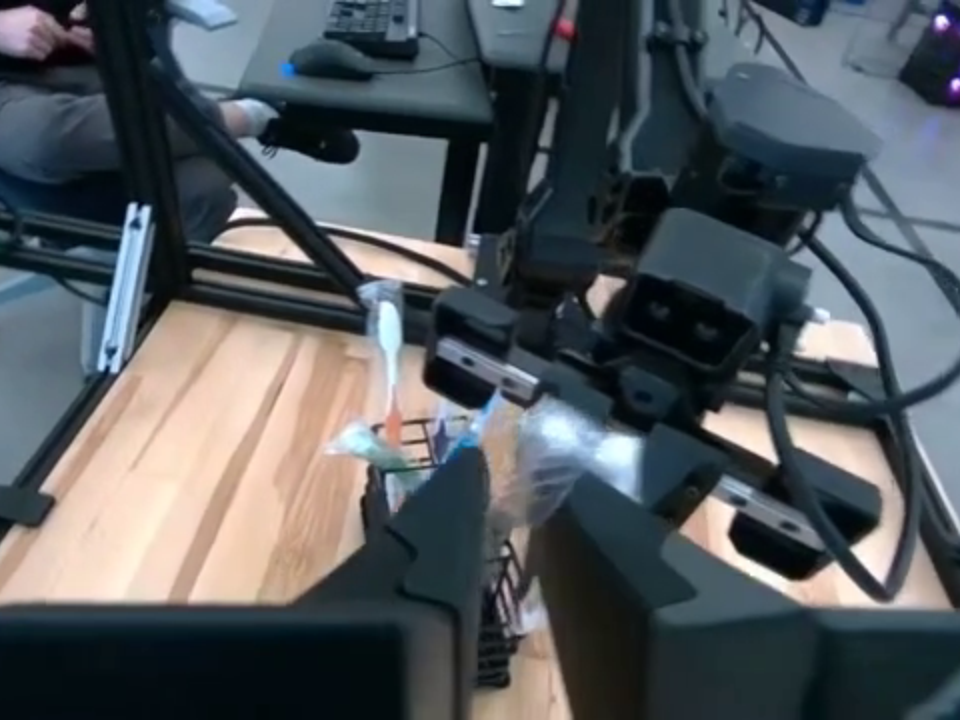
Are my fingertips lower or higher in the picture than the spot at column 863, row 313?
lower

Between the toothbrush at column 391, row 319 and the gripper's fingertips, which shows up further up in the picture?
the toothbrush at column 391, row 319

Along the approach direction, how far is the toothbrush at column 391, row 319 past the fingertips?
30 centimetres

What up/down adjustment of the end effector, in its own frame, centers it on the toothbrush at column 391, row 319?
down 6 centimetres

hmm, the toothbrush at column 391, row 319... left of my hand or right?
left

